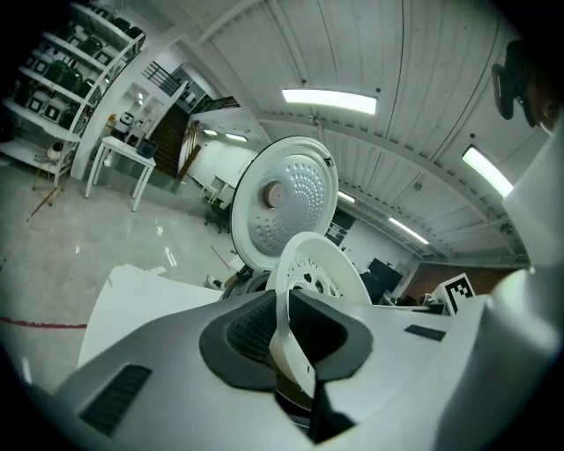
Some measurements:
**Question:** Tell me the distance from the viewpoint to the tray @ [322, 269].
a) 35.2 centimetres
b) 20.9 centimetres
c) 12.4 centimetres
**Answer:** b)

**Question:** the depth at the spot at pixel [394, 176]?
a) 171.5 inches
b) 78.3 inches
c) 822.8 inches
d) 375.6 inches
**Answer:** b)

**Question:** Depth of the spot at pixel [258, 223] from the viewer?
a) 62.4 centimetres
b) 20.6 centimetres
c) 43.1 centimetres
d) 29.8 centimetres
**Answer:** b)

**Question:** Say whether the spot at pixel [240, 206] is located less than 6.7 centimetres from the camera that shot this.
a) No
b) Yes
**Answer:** a)

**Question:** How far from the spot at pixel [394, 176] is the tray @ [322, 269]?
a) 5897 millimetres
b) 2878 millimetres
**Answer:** b)

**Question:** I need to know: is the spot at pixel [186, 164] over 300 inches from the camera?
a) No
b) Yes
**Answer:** a)

